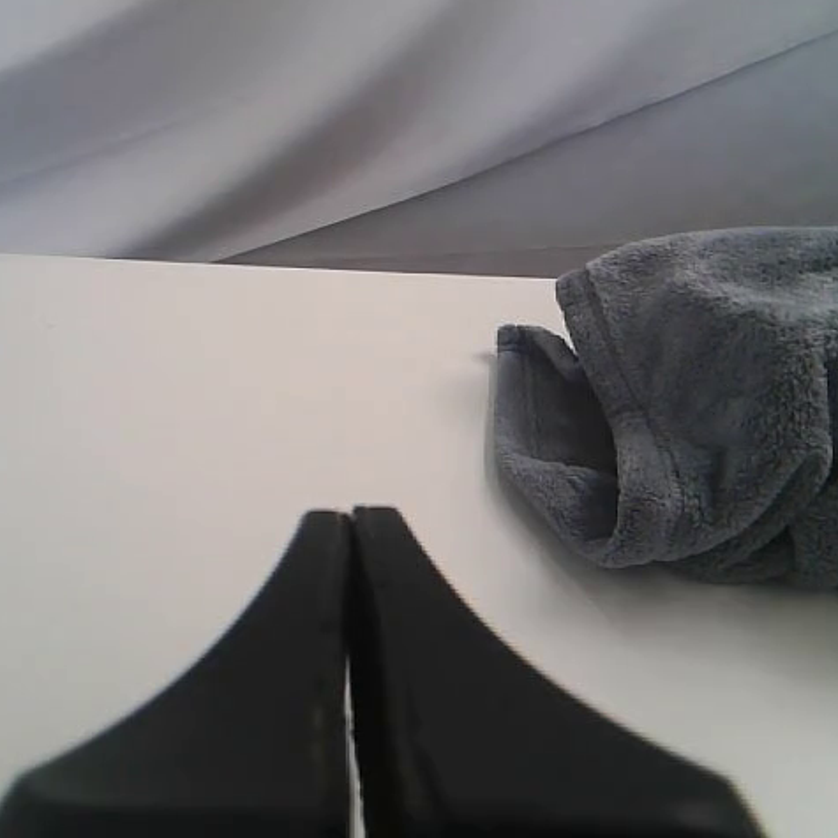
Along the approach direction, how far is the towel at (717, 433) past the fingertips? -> 8.4 inches.
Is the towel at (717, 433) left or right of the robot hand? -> Right.
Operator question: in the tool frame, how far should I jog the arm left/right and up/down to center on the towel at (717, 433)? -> 5.7 inches right; 2.8 inches down.
